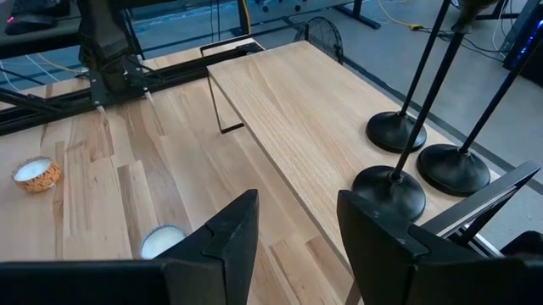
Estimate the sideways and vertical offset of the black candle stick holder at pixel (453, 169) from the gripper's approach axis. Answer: Move 16.8 cm right and 5.7 cm down.
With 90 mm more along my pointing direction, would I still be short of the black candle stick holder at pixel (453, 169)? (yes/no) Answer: Yes.
